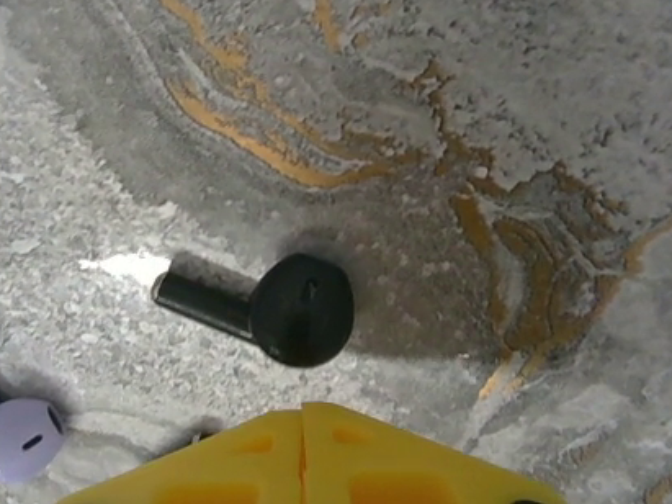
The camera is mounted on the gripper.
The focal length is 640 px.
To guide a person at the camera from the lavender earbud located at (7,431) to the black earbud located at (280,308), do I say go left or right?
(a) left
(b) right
(b)
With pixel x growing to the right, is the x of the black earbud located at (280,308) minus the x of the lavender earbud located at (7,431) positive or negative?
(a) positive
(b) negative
(a)
